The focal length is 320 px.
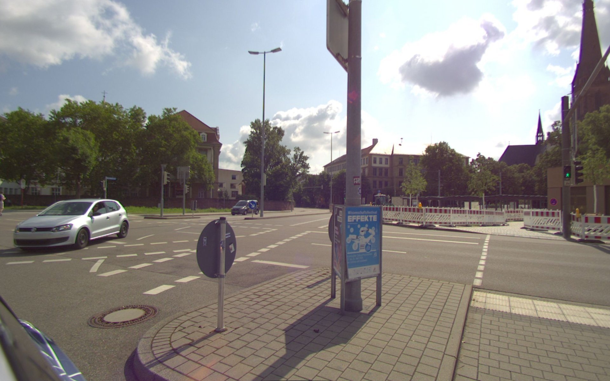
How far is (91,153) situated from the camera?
1630 inches

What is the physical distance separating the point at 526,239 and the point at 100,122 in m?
69.1

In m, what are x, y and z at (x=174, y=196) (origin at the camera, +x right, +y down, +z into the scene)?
(-29.06, 1.52, 73.43)

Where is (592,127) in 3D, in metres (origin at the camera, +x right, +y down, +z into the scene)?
(56.19, -11.69, 61.08)

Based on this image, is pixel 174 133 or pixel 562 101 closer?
pixel 562 101

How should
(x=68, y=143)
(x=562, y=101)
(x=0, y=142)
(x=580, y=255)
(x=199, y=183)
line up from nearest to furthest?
1. (x=580, y=255)
2. (x=562, y=101)
3. (x=68, y=143)
4. (x=0, y=142)
5. (x=199, y=183)

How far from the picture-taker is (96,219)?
33.1ft

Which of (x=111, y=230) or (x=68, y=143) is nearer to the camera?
(x=111, y=230)

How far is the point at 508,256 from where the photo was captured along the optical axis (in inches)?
333

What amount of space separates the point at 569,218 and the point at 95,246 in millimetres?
18235

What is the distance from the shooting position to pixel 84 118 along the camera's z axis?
2253 inches

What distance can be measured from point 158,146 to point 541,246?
56.0 meters

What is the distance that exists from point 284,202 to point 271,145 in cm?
1408

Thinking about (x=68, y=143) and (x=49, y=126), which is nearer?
(x=68, y=143)

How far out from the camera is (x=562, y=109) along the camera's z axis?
46.4 feet

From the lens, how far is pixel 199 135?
76215mm

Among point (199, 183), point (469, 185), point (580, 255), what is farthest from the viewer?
point (199, 183)

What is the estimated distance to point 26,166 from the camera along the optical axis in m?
52.5

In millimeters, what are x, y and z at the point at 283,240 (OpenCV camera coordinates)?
(-583, 1771, 11293)

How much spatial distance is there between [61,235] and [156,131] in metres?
55.3

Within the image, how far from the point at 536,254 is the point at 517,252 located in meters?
0.42

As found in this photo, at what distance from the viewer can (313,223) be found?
20282 millimetres

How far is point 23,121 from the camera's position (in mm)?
51950
